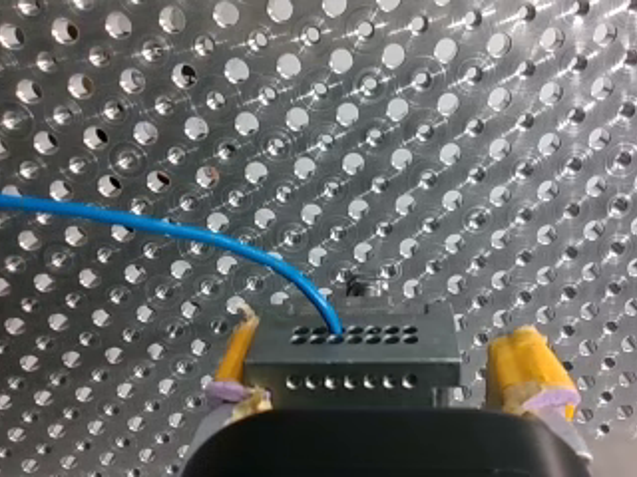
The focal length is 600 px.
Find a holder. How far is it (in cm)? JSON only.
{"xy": [355, 368], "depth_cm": 12.6}
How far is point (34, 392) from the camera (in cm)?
28.7
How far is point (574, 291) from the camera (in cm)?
27.2
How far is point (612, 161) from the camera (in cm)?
24.7
